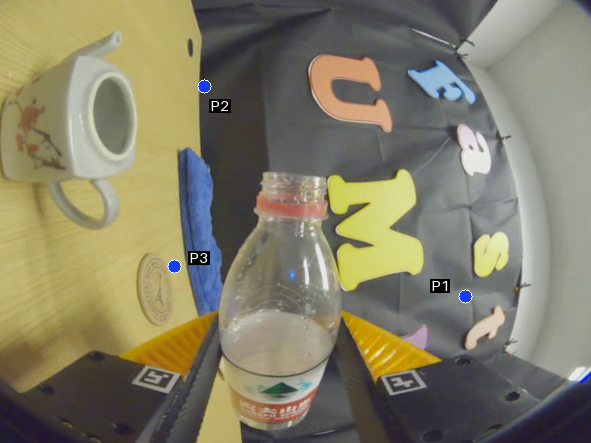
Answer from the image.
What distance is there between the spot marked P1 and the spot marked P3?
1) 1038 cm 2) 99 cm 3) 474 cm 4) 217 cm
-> 2)
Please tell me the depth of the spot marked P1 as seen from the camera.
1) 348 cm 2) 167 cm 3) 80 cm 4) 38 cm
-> 3)
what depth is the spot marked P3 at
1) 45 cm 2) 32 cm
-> 2)
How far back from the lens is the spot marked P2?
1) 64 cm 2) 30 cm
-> 1)
